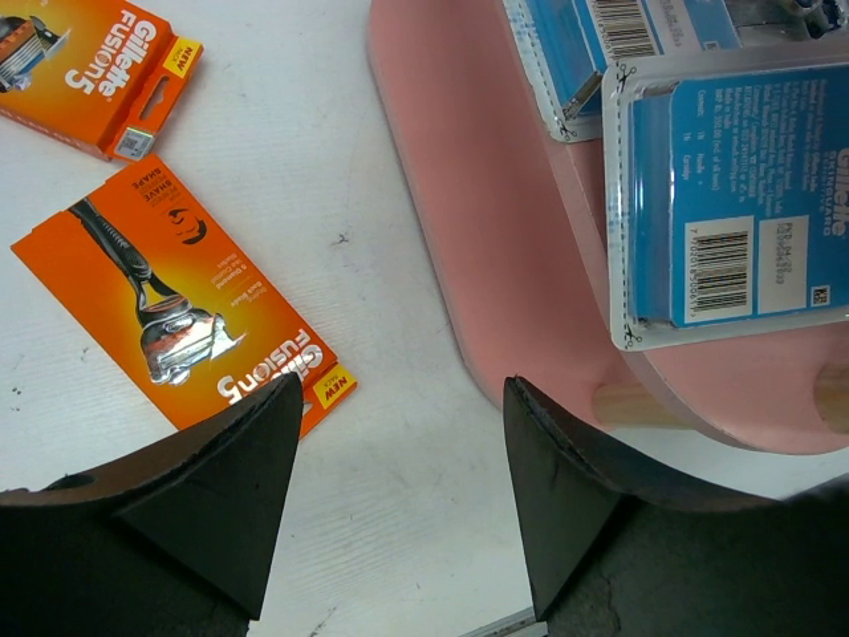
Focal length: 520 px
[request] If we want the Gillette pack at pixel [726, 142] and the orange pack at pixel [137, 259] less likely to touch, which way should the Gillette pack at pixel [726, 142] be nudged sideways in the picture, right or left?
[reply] Right
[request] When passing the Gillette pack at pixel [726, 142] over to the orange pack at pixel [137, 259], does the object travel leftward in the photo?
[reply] Yes
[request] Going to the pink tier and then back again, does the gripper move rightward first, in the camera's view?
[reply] Yes
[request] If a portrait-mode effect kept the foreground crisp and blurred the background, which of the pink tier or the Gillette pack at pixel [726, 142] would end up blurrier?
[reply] The pink tier
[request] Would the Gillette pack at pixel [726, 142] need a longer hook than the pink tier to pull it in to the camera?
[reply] No
